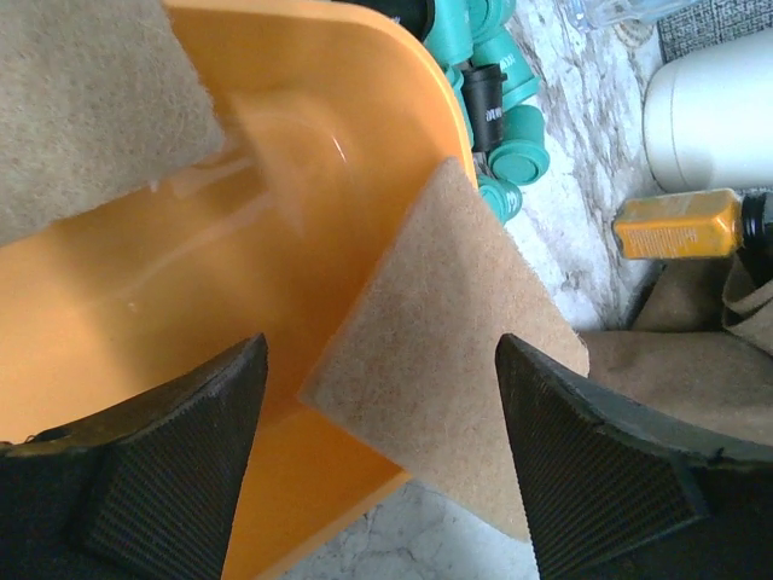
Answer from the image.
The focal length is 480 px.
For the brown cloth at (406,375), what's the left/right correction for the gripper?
11 millimeters right.

